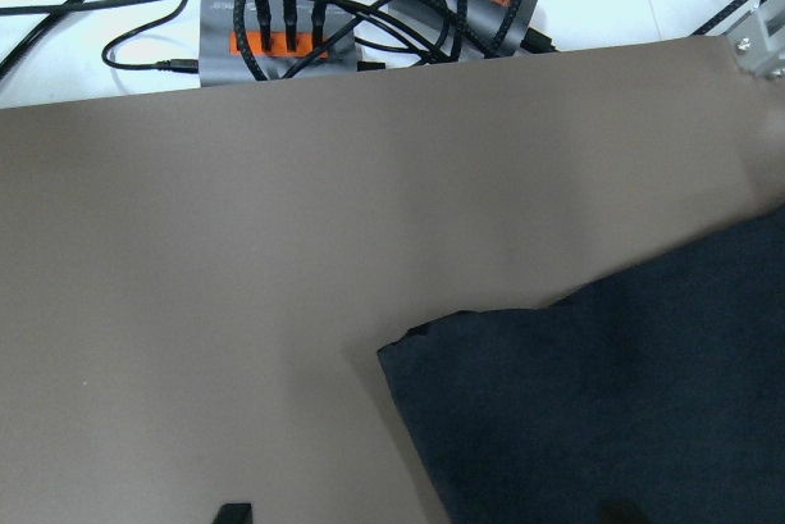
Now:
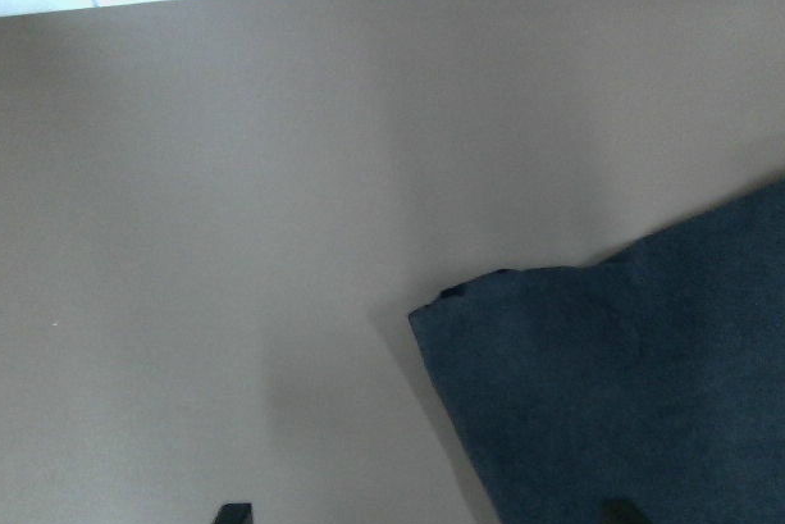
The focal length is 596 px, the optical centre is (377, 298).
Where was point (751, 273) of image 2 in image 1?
[686, 315]
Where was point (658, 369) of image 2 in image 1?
[600, 401]
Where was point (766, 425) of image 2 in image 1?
[698, 452]
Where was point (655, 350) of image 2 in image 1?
[597, 384]
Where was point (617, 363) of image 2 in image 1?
[563, 395]
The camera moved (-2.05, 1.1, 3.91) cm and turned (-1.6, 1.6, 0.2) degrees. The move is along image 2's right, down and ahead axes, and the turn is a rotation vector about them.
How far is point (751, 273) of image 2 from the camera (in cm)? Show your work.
Match in image 1: (686, 315)
Lens distortion: small
Without the rotation = (686, 315) rotated by (1.6, -1.6, -0.2) degrees = (665, 297)
Parallax in x = 665 - 751 = -86 px
Pixels from centre = 665 - 377 = 288 px
Depth = (focal length * move right - pixels from centre * move ahead) / parallax = (596 * (-2.05) - 288 * 3.91) / (-86) = (-1221.8 - 1126.08) / (-86) = -2347.88 / (-86) = 27.3 cm
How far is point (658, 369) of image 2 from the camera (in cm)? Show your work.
Match in image 1: (600, 401)
Lens distortion: small
Without the rotation = (600, 401) rotated by (1.6, -1.6, -0.2) degrees = (581, 382)
Parallax in x = 581 - 658 = -77 px
Pixels from centre = 581 - 377 = 204 px
Depth = (focal length * move right - pixels from centre * move ahead) / parallax = (596 * (-2.05) - 204 * 3.91) / (-77) = (-1221.8 - 797.64) / (-77) = -2019.44 / (-77) = 26.2 cm
